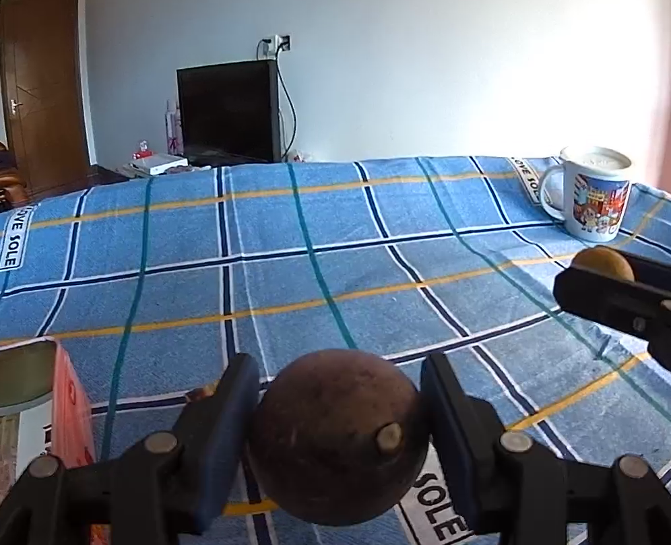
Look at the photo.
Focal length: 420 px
Operator: What depth does the camera see the spot at x=468, y=91 at? Use millimetres.
Robot: Around 1168 millimetres.
Operator: whats closer to the camera the spot at x=553, y=387 or the spot at x=237, y=42
Robot: Going with the spot at x=553, y=387.
Operator: how far is the spot at x=468, y=91 from the spot at x=79, y=15 in real life
Use millimetres.
Robot: Close to 4080 millimetres.
